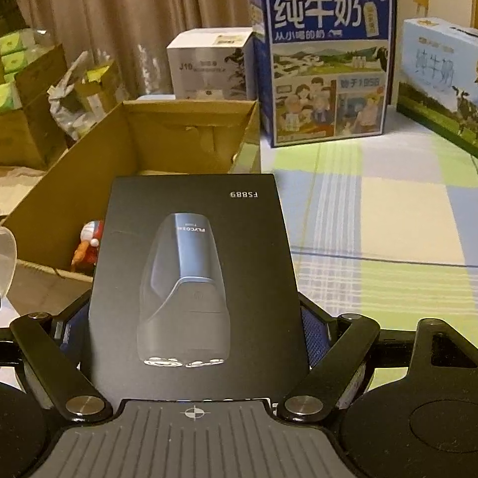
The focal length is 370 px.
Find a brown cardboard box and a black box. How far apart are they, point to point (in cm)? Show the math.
Brown cardboard box: pixel (165, 137), depth ≈ 56.6 cm
Black box: pixel (195, 305), depth ≈ 11.6 cm
Gap across the image ≈ 14.6 cm
Depth gap = 56.6 - 11.6 = 45.0 cm
Total distance = sqrt(gap across the image^2 + depth gap^2) = sqrt(14.6^2 + 45.0^2) = 47.3 cm
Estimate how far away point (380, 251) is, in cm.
42.1
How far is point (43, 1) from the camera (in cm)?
164.2
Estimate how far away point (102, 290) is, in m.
0.120
